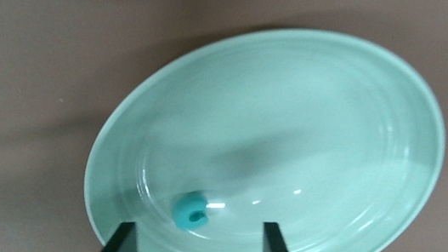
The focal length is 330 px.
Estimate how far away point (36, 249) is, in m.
0.220
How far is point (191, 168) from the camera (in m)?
0.193
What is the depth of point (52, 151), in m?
0.181
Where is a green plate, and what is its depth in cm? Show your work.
Position in the image: (303, 117)
Edges: (87, 212), (441, 114)
Apparent size = √((441 - 87)² + (212 - 114)²) = 367 px
Physical size ≈ 18.8 cm
Distance from the camera = focal length · physical size / apparent size = 330 · 18.8 / 367 = 16.9 cm
